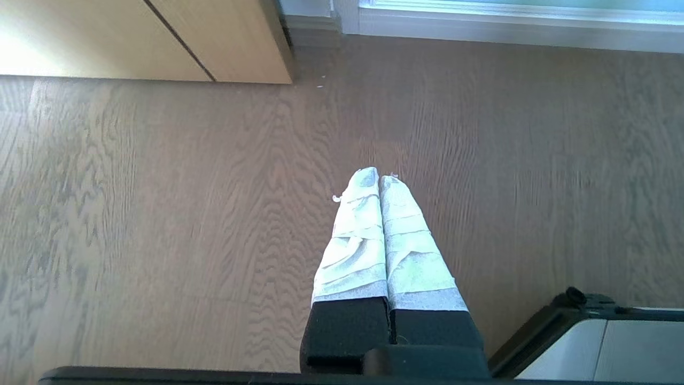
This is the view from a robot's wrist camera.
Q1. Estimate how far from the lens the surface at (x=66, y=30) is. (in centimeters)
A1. roughly 55.2 cm

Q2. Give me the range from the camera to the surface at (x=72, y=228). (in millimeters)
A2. roughly 670 mm

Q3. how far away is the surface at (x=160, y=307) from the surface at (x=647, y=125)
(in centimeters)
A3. roughly 96.9 cm

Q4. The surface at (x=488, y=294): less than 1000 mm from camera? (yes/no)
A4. yes

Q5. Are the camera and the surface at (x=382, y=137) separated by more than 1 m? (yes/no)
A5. no

